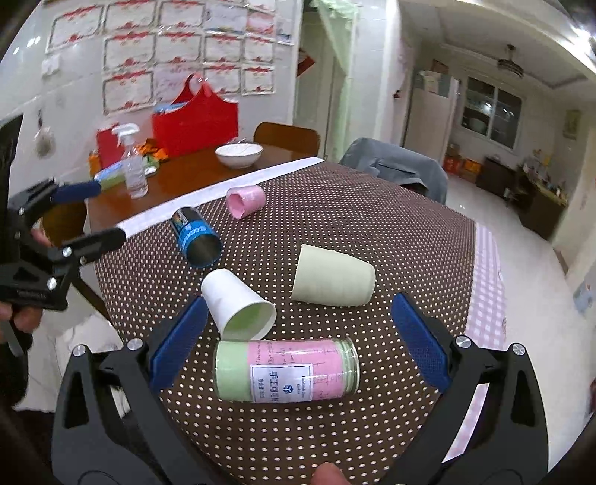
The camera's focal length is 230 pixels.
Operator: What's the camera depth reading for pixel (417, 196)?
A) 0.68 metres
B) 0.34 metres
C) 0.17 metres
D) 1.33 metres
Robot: A
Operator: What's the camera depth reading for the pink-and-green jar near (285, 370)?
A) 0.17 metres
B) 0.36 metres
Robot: A
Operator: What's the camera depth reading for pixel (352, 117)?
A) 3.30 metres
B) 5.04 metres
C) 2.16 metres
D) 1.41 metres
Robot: C
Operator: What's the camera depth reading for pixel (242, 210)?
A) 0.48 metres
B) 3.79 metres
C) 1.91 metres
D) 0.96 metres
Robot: A
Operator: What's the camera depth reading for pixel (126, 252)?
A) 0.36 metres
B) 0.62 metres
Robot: A
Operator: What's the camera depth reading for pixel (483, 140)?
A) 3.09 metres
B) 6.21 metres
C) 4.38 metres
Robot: A
